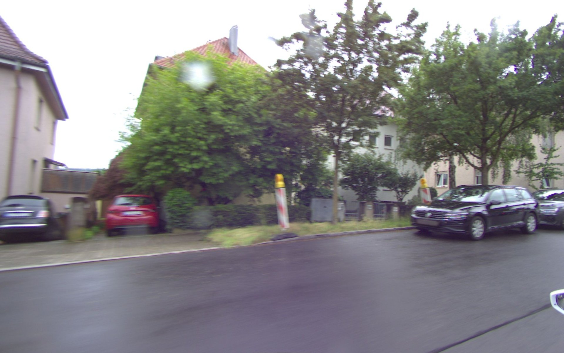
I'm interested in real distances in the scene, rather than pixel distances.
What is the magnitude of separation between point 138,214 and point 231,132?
13.9 ft

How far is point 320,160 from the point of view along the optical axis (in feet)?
44.4

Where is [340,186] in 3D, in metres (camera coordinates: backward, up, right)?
(-20.87, -0.57, 4.10)

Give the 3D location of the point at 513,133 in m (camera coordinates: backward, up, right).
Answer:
(-15.73, 2.37, 12.45)

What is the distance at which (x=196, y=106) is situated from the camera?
10.9m

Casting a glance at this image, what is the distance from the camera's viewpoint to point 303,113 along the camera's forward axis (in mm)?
11341

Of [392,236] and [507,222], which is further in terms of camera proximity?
[507,222]

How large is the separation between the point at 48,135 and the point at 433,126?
72.9 feet

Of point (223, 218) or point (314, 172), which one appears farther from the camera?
point (314, 172)

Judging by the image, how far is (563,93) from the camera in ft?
34.9

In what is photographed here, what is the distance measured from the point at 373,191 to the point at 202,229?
12205 millimetres

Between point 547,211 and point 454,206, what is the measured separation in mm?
4995

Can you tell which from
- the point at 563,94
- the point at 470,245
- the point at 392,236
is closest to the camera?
the point at 470,245

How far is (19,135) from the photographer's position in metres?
12.2

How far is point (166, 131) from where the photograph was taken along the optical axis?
950 centimetres

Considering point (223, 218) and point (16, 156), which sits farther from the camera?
point (16, 156)

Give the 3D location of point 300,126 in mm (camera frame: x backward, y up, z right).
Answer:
(-10951, 1894, 632)

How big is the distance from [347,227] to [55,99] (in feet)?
59.3

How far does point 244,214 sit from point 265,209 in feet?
2.99

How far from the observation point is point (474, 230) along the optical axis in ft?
25.8

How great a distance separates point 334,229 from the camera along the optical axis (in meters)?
8.55

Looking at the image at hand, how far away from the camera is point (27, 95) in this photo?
1236 cm

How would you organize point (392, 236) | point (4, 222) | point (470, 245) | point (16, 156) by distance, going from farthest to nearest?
point (16, 156) → point (4, 222) → point (392, 236) → point (470, 245)
